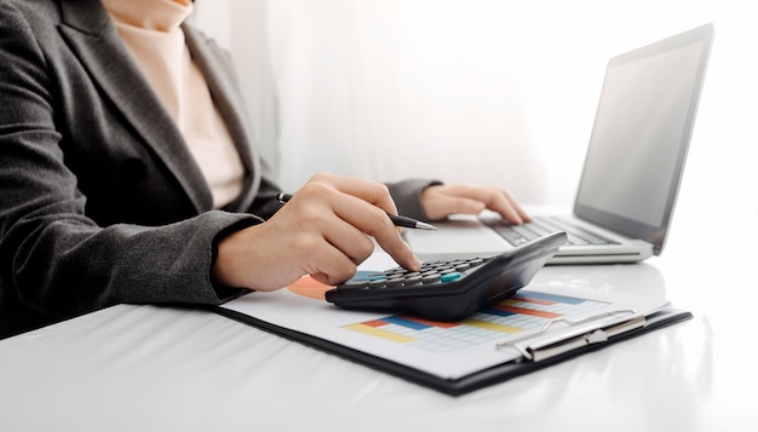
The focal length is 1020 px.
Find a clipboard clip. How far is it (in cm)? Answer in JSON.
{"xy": [575, 335], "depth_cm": 68.8}
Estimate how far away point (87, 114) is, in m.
1.112
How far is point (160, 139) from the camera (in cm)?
116.0
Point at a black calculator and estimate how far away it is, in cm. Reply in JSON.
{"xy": [449, 283], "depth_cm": 73.1}
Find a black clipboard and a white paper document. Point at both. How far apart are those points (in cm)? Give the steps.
Black clipboard: at (465, 380), depth ≈ 63.0 cm
White paper document: at (458, 335), depth ≈ 70.6 cm
Difference across the image ≈ 1.9 cm
Depth difference = 70.6 − 63.0 = 7.6 cm
Total distance = √(difference across the image² + depth difference²) = √(1.9² + 7.6²) = 7.8 cm
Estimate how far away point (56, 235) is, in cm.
91.2
